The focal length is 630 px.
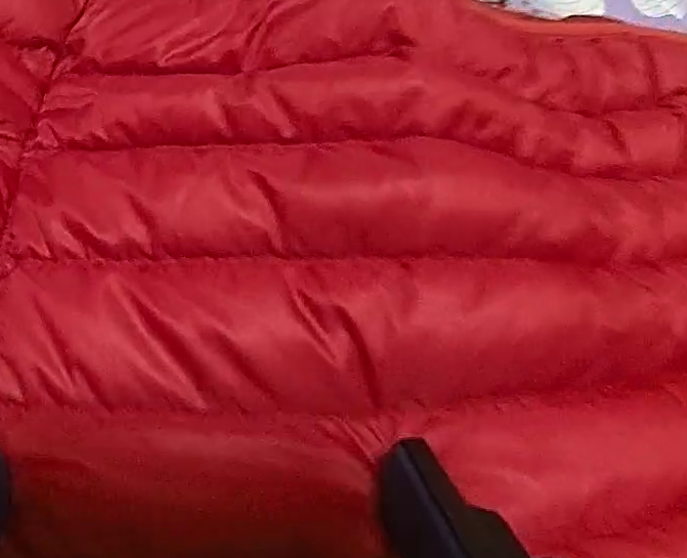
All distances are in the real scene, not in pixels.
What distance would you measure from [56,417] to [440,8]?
0.143 meters

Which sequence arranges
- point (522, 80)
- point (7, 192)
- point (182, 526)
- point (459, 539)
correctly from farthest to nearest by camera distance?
point (522, 80), point (7, 192), point (182, 526), point (459, 539)

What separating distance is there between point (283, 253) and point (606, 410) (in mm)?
87

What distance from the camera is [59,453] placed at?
0.355 feet

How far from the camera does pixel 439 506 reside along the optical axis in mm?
96

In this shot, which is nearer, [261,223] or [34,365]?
[34,365]

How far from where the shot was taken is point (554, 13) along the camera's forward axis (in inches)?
16.00

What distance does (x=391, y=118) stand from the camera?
152 millimetres

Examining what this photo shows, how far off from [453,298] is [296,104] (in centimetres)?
5.9

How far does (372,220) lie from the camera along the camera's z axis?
0.457 ft

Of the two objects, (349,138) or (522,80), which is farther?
(522,80)

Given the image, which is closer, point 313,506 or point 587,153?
point 313,506

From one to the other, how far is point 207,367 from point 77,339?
2.7cm

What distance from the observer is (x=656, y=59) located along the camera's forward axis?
20.2cm

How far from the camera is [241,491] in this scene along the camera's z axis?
0.113 meters

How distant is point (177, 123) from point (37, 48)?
5.2cm

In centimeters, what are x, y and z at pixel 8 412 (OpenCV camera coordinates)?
(-6.5, 2.7, 11.0)

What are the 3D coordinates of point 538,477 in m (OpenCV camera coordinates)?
(0.044, 0.042, 0.127)

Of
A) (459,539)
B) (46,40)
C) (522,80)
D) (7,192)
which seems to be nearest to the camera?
(459,539)

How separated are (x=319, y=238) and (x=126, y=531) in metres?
0.073

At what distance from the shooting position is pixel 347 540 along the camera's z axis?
0.380ft

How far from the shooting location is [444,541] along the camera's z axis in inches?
3.52

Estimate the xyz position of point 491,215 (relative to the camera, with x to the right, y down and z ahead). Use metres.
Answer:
(0.036, -0.015, 0.146)
